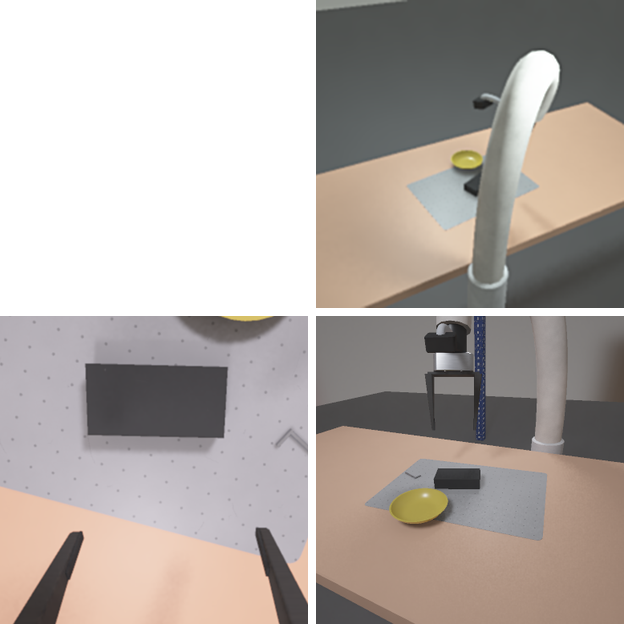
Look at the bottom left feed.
Distance between the hex key seen at [303, 445] and the spot at pixel [30, 589] please
In centimetres, please.
Answer:
25.2
Can you measure the box seen at [156, 400] to the spot at pixel [37, 503] in centimetres?
Answer:
12.9
I'd like the distance from the camera to the hex key seen at [303, 445]. In centimetres, please.
Answer:
24.6
is the camera less than 10 cm away from the box seen at [156, 400]
Answer yes or no.
Answer:
No.
Please report the distance between the lens and the spot at pixel [46, 509]. In centimetres, please.
Answer:
27.5
What depth does the camera see the spot at pixel [116, 528] at in centimetres?
Answer:
27.5
